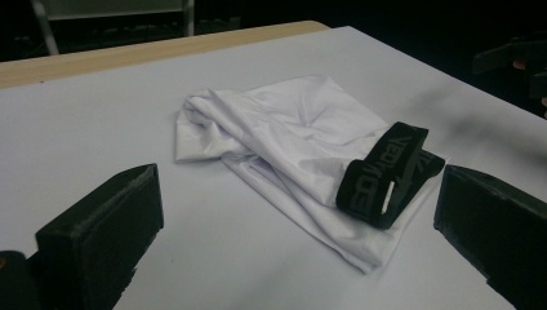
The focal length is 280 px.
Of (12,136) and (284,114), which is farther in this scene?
(284,114)

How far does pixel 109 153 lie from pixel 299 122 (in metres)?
0.196

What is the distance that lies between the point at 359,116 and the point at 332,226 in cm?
18.7

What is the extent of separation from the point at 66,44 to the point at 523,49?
6.375 ft

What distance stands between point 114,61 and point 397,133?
385mm

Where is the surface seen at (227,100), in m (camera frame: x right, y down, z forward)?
(-0.047, -0.056, 0.287)

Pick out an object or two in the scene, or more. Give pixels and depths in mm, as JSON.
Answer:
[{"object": "printed waistband", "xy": [386, 175], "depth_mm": 224}, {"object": "garment", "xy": [289, 138], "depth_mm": 282}]

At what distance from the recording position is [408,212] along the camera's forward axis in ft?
0.804

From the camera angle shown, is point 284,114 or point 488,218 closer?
point 488,218

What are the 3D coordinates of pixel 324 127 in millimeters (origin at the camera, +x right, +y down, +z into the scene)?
(59, -32, 325)

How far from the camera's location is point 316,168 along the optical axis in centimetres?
26.5

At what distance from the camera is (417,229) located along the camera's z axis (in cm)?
24.0

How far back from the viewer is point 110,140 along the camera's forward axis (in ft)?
0.826

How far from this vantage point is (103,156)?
23.7cm

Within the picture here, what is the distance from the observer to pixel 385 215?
0.215 m

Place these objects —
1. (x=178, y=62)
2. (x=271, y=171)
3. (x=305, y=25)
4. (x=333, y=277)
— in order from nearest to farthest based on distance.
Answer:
1. (x=333, y=277)
2. (x=271, y=171)
3. (x=178, y=62)
4. (x=305, y=25)

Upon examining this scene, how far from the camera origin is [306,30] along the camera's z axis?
0.627 meters

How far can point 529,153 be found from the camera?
15.03 inches
